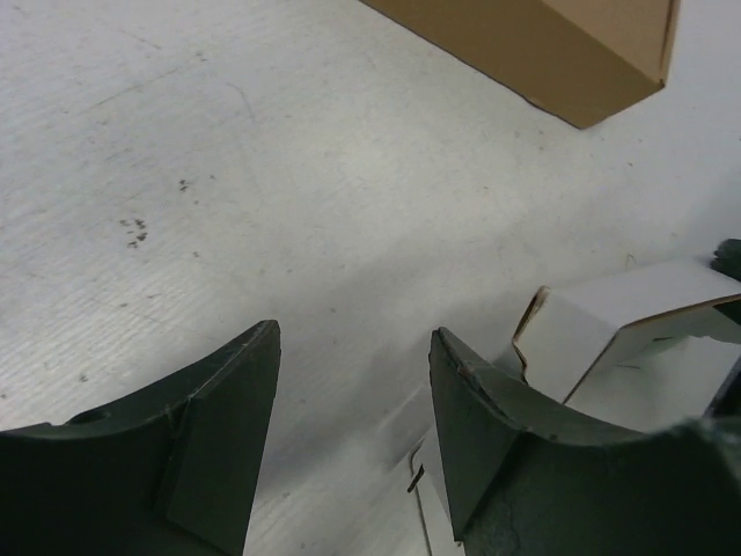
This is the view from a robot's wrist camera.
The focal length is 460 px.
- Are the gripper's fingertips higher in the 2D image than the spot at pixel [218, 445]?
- yes
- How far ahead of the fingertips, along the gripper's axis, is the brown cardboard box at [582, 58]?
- about 147 millimetres
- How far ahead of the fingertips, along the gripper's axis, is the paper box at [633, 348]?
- about 52 millimetres
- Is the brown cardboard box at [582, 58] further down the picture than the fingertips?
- no
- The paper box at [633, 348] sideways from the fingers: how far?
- right by 152 millimetres
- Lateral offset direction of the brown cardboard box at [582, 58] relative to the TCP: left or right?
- right
